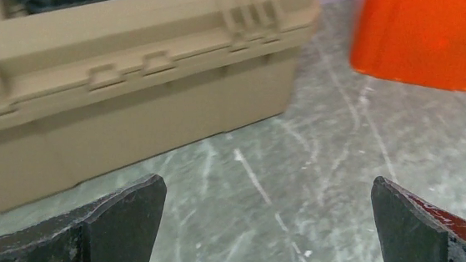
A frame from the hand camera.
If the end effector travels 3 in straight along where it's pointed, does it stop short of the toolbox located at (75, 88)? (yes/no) yes
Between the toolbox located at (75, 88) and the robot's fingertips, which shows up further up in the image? the toolbox located at (75, 88)
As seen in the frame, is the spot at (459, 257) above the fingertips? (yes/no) no
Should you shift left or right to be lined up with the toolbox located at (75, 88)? left
